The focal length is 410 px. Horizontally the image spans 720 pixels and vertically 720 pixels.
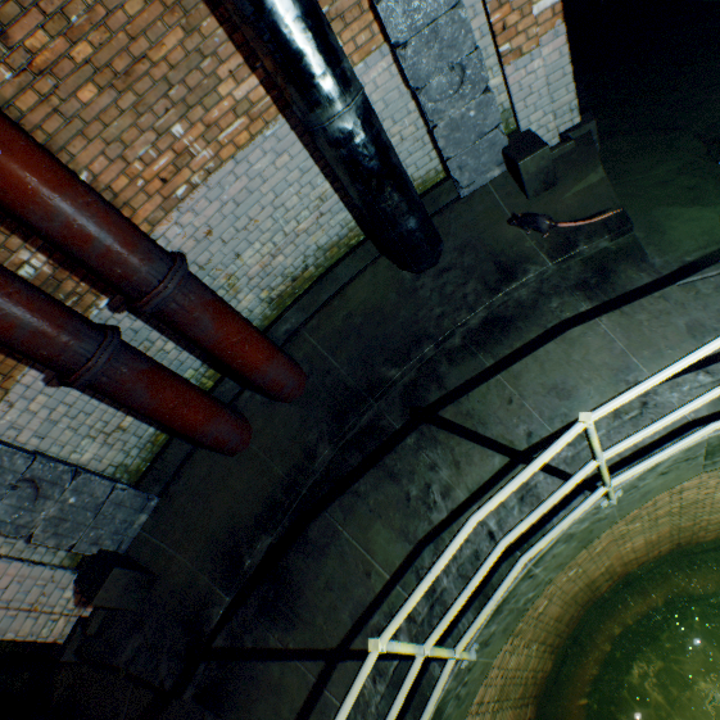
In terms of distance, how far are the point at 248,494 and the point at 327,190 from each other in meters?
3.28

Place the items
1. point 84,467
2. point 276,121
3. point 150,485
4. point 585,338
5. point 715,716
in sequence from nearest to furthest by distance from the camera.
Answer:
point 585,338, point 276,121, point 84,467, point 150,485, point 715,716

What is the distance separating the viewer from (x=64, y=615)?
4232 millimetres

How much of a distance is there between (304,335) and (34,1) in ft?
10.9

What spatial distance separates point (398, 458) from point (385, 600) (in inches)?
43.9

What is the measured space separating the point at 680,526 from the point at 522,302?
4.09 m

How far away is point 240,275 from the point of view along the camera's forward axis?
4.43 meters

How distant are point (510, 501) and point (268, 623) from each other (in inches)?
90.4

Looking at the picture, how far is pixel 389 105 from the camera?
3988 millimetres

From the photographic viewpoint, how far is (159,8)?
3.09 meters

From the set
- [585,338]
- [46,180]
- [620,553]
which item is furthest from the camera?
[620,553]

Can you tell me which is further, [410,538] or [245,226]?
[245,226]

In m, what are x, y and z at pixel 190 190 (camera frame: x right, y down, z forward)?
(-1.55, -1.56, 3.82)

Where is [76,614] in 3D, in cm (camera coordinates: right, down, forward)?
(-273, 246, 417)

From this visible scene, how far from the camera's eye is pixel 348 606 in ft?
10.8

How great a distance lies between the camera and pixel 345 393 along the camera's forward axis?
4.40m

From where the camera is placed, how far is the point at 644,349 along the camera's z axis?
3.11m

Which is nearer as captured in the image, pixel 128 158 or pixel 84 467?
pixel 128 158

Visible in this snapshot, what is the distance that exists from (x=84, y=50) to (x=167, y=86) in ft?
1.82

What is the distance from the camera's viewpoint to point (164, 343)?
14.1 feet

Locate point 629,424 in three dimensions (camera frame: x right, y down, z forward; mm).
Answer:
(1953, 461, 2890)

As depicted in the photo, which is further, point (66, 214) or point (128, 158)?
point (128, 158)

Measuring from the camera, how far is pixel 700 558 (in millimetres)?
6756
